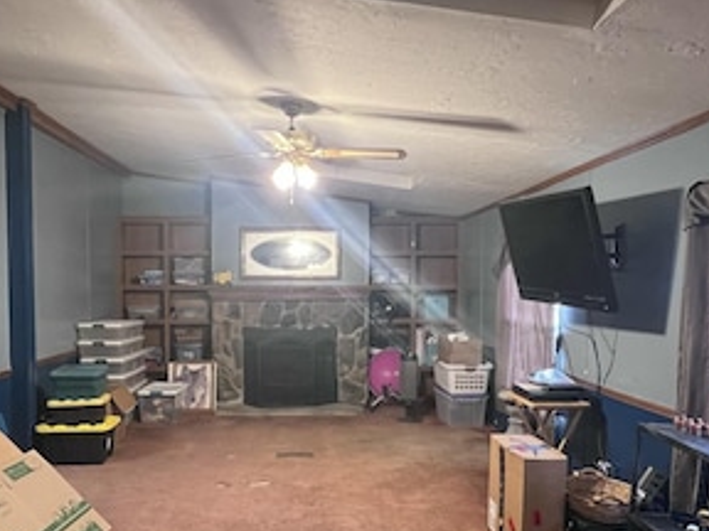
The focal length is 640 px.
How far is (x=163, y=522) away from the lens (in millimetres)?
3490

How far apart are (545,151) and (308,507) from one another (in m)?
2.61

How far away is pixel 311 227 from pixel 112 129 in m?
2.96

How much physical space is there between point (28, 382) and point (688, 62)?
14.0 ft

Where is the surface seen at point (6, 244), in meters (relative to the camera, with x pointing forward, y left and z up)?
(4.23, 2.39, 0.13)

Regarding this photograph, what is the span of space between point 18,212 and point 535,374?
377cm

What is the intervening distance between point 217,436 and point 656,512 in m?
3.89

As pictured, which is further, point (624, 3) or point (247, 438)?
point (247, 438)

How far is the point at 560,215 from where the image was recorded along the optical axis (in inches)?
152

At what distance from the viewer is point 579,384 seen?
14.3ft

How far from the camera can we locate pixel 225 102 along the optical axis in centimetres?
375

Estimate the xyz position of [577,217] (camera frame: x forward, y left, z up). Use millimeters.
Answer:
(3694, -1220, 251)

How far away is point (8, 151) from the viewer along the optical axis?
13.9 ft

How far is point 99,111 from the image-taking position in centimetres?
434

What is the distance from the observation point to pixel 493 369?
254 inches

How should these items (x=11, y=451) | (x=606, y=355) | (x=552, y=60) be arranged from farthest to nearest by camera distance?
1. (x=606, y=355)
2. (x=11, y=451)
3. (x=552, y=60)

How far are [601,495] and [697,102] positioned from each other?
1.85 metres

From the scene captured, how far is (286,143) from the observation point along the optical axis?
3.93 m

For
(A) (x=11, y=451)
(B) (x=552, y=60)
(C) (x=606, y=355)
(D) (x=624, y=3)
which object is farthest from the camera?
(C) (x=606, y=355)

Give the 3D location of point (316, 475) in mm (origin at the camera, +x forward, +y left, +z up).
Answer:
(4483, 291, -1517)

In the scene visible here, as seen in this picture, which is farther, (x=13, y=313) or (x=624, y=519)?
(x=13, y=313)

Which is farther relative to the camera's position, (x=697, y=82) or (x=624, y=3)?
(x=697, y=82)

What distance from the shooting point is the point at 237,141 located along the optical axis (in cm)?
487
